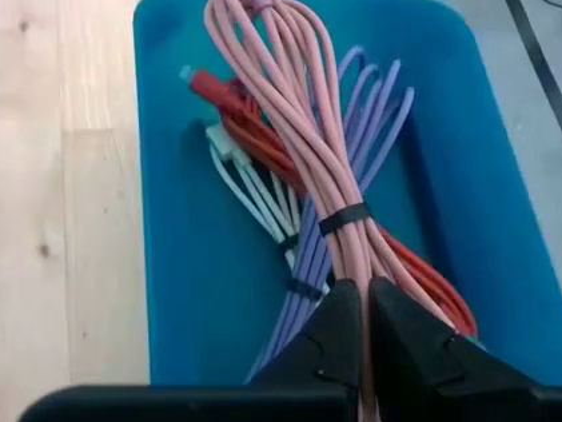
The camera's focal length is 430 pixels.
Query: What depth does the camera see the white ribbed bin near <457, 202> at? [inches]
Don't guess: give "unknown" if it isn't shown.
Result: unknown
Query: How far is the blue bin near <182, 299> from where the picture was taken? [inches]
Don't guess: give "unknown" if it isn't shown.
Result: 7.0
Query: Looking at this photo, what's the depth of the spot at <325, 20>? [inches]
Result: 6.7
